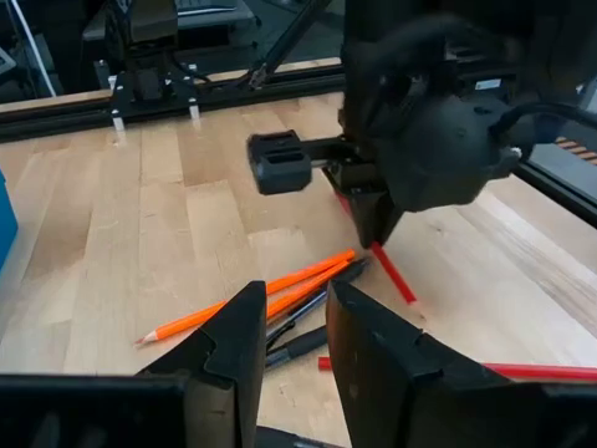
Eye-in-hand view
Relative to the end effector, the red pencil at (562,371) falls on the right.
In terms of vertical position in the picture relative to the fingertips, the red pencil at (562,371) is further down.
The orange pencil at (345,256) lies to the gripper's right.
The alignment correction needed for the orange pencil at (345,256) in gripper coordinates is 2.1 inches right and 2.9 inches down.
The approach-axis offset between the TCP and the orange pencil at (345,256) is 7.5 inches.
